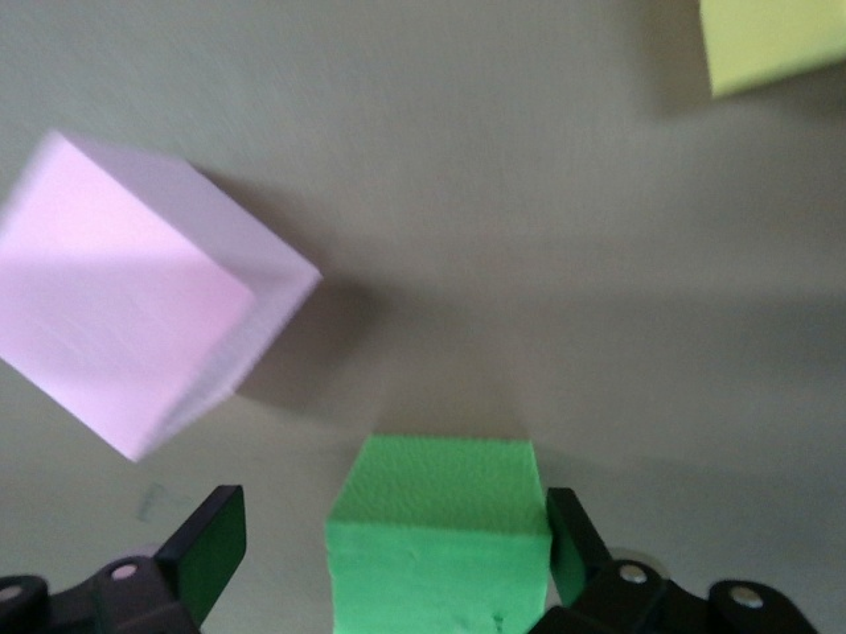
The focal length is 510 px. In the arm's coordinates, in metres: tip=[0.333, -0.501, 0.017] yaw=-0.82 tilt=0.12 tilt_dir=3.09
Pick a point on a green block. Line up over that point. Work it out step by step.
Green block: pixel (439, 538)
Spot straight below the gripper: (395, 516)
Gap right in the image ≈ 0.016 m
Gap up in the image ≈ 0.011 m (measured parallel to the ground, though from here the point appears below the landing spot)
Image right, in the arm's axes = (cos(yaw), sin(yaw)) = (cos(-0.82), sin(-0.82)) = (0.682, -0.731)
Image up, in the arm's axes = (-sin(yaw), cos(yaw)) = (0.731, 0.682)
Move = gap right × image right + gap up × image up = 0.016 × (0.682, -0.731) + 0.011 × (0.731, 0.682) = (0.019, -0.004) m
New position = tip + move = (0.333, -0.501) + (0.019, -0.004) = (0.352, -0.505) m
Distance to move = √(0.019² + (-0.004)²) = 0.019 m
Lined up already (within 0.02 m)? 0.019 < 0.02, so yes
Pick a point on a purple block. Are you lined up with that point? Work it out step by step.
Purple block: pixel (148, 291)
Spot straight below the gripper: (395, 516)
Gap right in the image ≈ -0.054 m
Gap up in the image ≈ 0.077 m
Image right, in the arm's axes = (cos(yaw), sin(yaw)) = (cos(-0.82), sin(-0.82)) = (0.682, -0.731)
Image up, in the arm's axes = (-sin(yaw), cos(yaw)) = (0.731, 0.682)
Move = gap right × image right + gap up × image up = -0.054 × (0.682, -0.731) + 0.077 × (0.731, 0.682) = (0.019, 0.092) m
New position = tip + move = (0.333, -0.501) + (0.019, 0.092) = (0.352, -0.409) m
Distance to move = √(0.019² + 0.092²) = 0.094 m
Lined up (within 0.02 m)? 0.094 ≥ 0.02, so no
